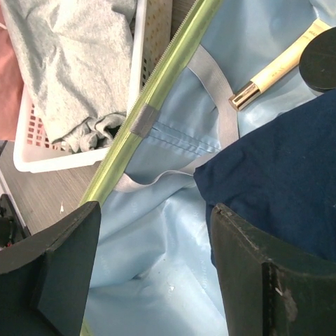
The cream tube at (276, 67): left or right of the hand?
right

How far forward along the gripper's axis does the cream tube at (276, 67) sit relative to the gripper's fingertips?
approx. 19.5 centimetres

